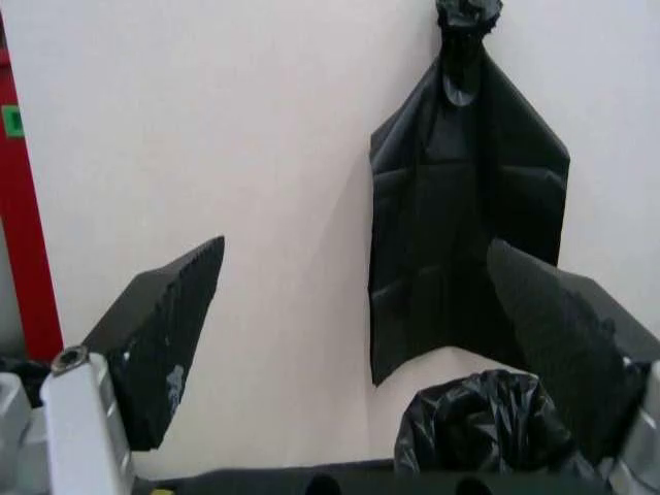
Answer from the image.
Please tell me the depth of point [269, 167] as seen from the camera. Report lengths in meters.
Point [269, 167] appears at a camera distance of 0.472 meters.
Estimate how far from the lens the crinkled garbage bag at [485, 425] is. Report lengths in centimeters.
The estimated depth of the crinkled garbage bag at [485, 425] from the camera is 37.3 centimeters.
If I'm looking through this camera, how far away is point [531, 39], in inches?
Seen from the camera, point [531, 39] lies at a depth of 18.7 inches.
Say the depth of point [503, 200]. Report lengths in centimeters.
In camera coordinates, point [503, 200] has a depth of 48.2 centimeters.
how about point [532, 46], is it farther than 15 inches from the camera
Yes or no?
yes
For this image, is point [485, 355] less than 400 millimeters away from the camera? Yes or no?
no
